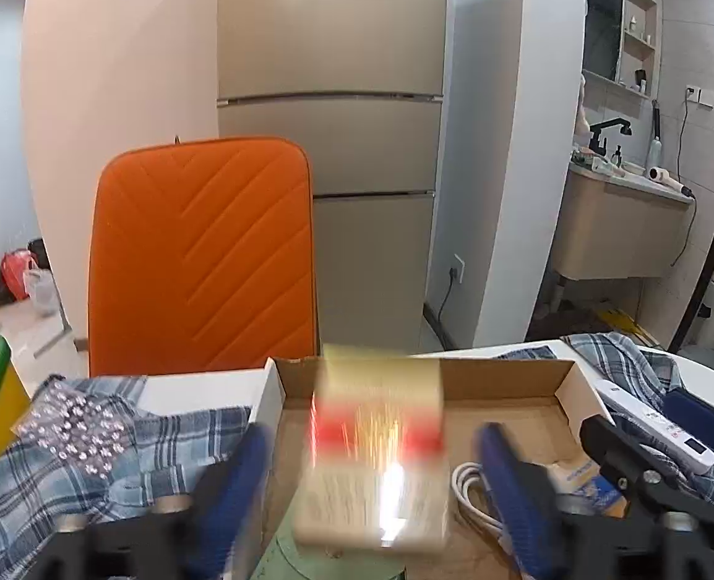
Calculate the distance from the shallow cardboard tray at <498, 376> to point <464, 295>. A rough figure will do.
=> 115 cm.
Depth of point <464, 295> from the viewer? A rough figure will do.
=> 138 cm.
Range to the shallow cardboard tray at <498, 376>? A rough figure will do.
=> 27 cm.
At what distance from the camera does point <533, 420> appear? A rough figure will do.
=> 26 cm.
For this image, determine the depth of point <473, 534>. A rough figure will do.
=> 19 cm.
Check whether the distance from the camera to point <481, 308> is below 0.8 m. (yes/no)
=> No.
